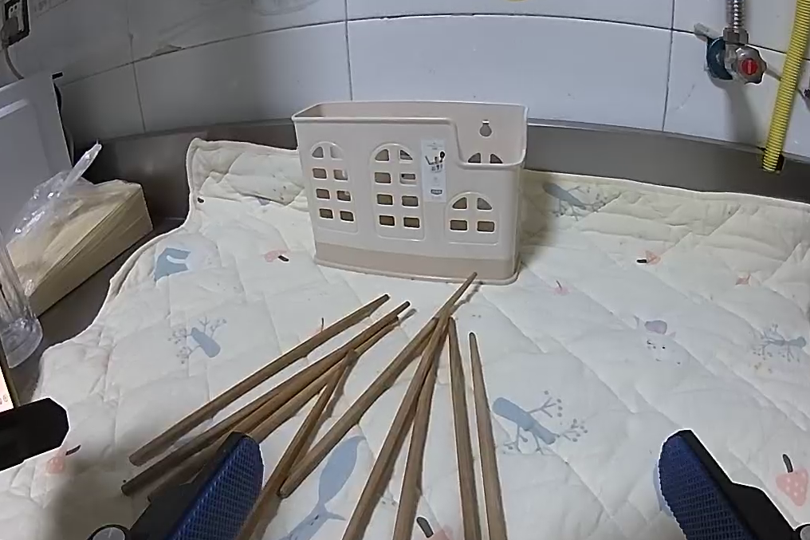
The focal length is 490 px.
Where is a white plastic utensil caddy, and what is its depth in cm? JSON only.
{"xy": [410, 186], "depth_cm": 38.6}
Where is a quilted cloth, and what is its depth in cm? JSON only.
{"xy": [654, 312], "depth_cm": 38.5}
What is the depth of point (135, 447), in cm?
26.5
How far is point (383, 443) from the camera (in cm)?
27.9
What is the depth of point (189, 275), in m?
0.44
